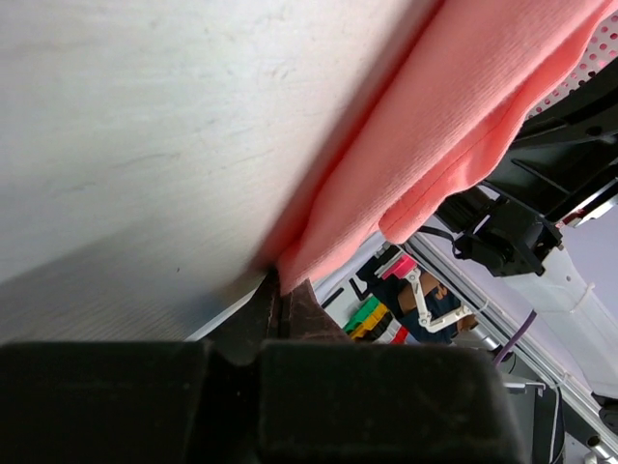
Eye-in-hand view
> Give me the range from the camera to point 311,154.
0.081 m
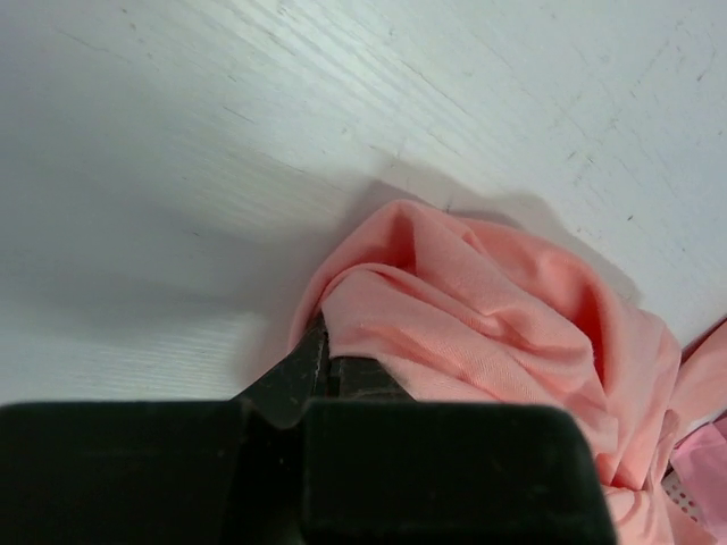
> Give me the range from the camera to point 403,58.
0.122 m
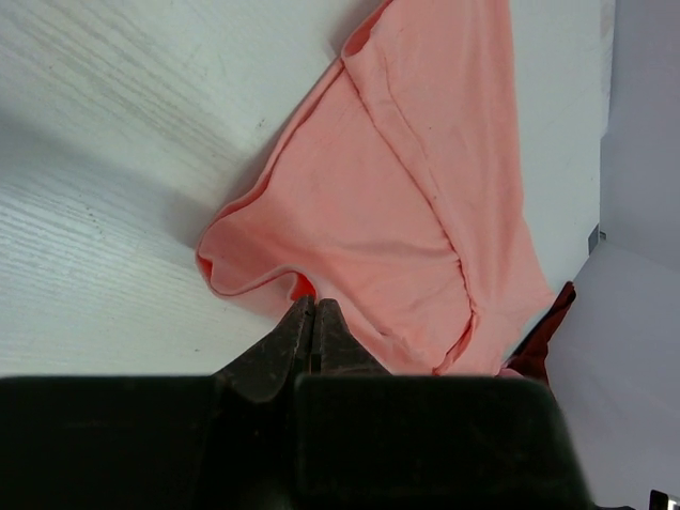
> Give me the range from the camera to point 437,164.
0.312 m
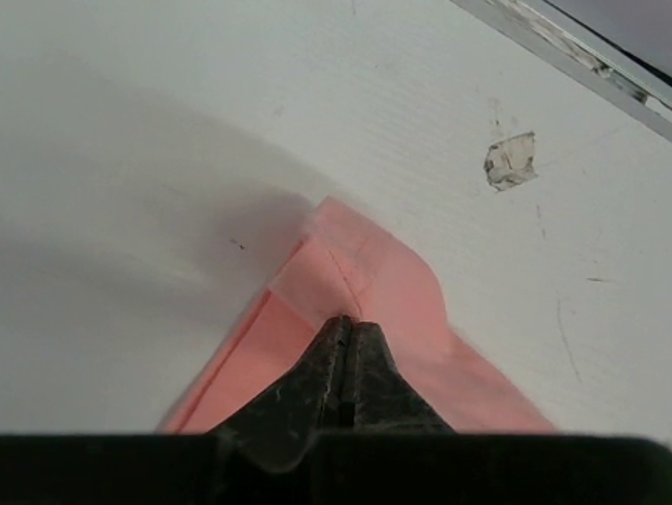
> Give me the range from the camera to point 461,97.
0.255 m
